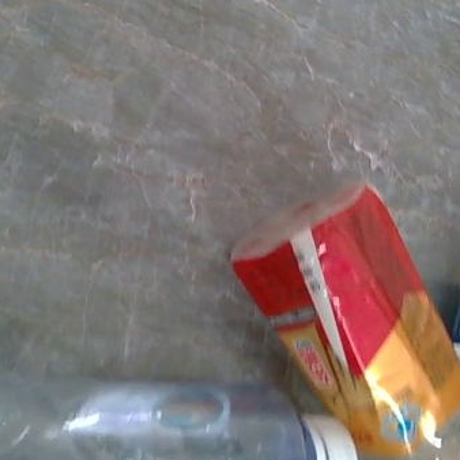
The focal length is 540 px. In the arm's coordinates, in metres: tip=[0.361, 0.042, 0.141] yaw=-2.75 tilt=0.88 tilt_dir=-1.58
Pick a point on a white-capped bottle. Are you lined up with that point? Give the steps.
White-capped bottle: at (72, 440)
Where the gripper would land, going straight down: (76, 370)
Error right in the image ≈ 0.000 m
Error up in the image ≈ -0.025 m
Image right, in the arm's axes = (cos(yaw), sin(yaw)) = (cos(-2.75), sin(-2.75)) = (-0.924, -0.382)
Image up, in the arm's axes = (-sin(yaw), cos(yaw)) = (0.382, -0.924)
Move = error right × image right + error up × image up = 0.000 × (-0.924, -0.382) + (-0.025) × (0.382, -0.924) = (-0.010, 0.023) m
Target = tip + move = (0.361, 0.042) + (-0.010, 0.023) = (0.351, 0.065) m
Distance to move = √((-0.010)² + 0.023²) = 0.025 m
Lined up (within 0.02 m)? 0.025 ≥ 0.02, so no
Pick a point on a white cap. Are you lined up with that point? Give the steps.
White cap: at (332, 442)
Where the gripper would land, going straight down: (76, 370)
Error right in the image ≈ 0.086 m
Error up in the image ≈ -0.026 m
Image right, in the arm's axes = (cos(yaw), sin(yaw)) = (cos(-2.75), sin(-2.75)) = (-0.924, -0.382)
Image up, in the arm's axes = (-sin(yaw), cos(yaw)) = (0.382, -0.924)
Move = error right × image right + error up × image up = 0.086 × (-0.924, -0.382) + (-0.026) × (0.382, -0.924) = (-0.089, -0.009) m
Target = tip + move = (0.361, 0.042) + (-0.089, -0.009) = (0.272, 0.033) m
Distance to move = √((-0.089)² + (-0.009)²) = 0.089 m
Lined up (within 0.02 m)? 0.089 ≥ 0.02, so no
